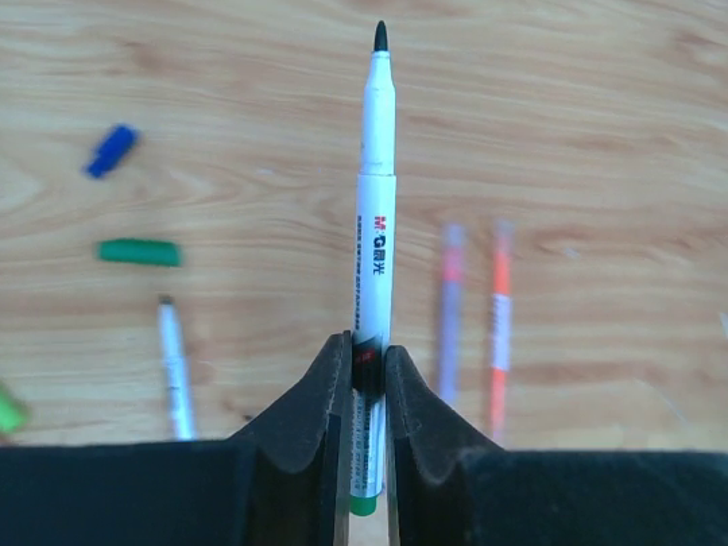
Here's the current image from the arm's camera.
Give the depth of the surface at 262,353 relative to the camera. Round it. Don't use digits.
Thirty centimetres.

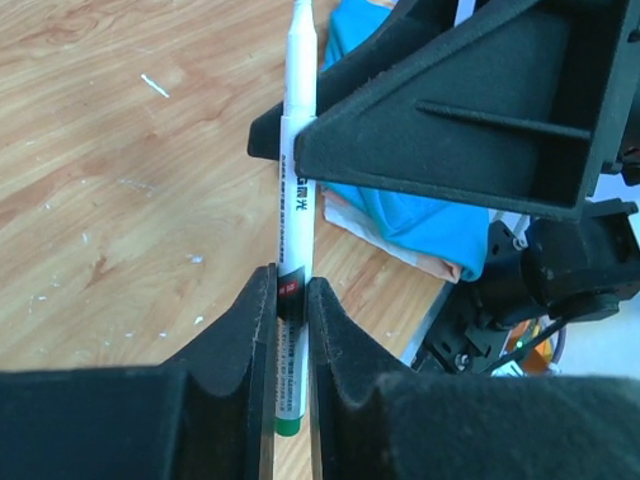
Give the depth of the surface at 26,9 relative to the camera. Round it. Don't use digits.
Thirty-four centimetres.

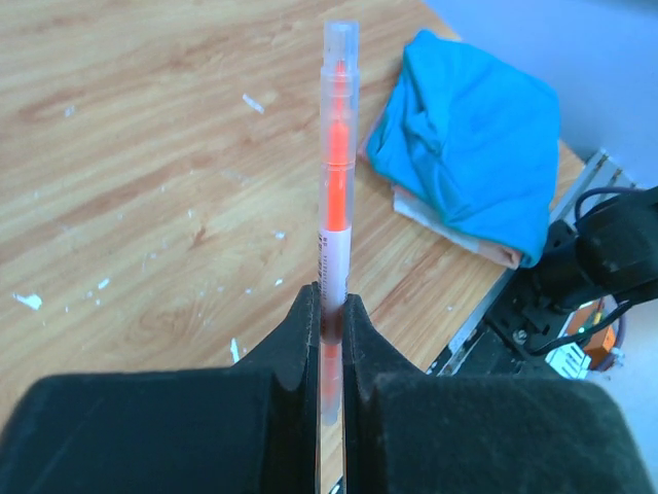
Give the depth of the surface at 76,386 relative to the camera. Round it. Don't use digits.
Three centimetres.

